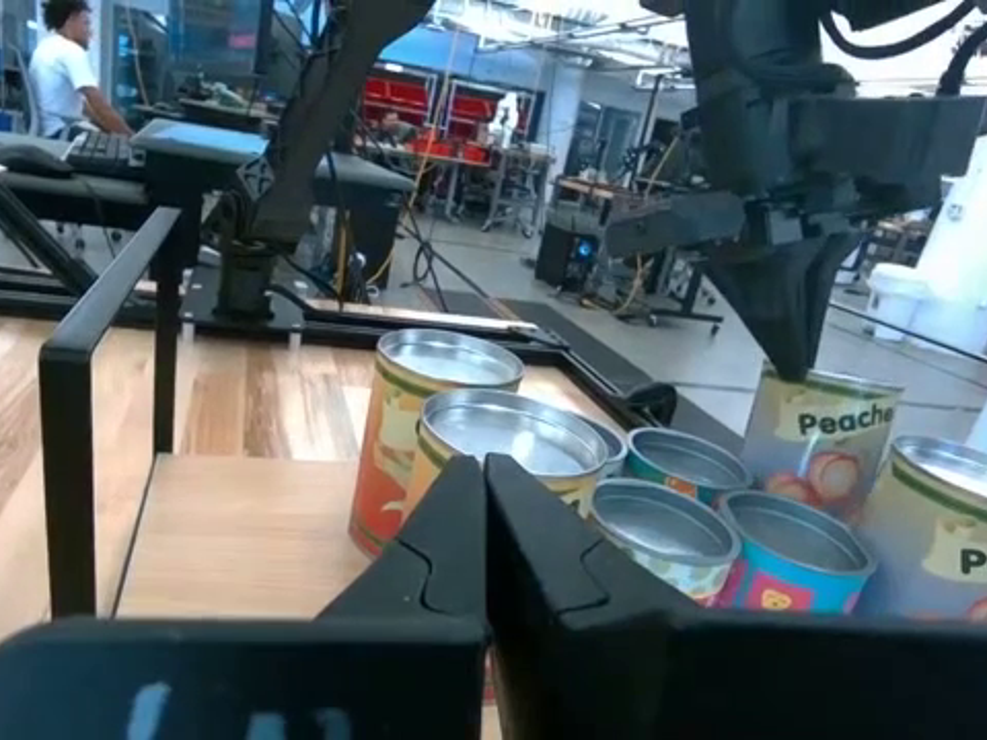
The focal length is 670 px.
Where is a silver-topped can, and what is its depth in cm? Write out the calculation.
Pixel: (478, 422)
Endpoints: (419, 450), (608, 454)
Span in pixels = sqrt((608 - 419)^2 + (454 - 450)^2) = 189 px
Physical span: about 6.7 cm
Depth = focal length * physical span / span in pixels = 670 * 6.7 / 189 = 23.8 cm
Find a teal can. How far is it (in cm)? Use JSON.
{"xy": [675, 461], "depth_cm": 35.5}
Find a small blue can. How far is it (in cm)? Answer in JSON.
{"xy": [802, 568], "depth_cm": 27.2}
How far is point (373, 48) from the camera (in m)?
0.522
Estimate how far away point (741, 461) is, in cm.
35.5
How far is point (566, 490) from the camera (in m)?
0.217
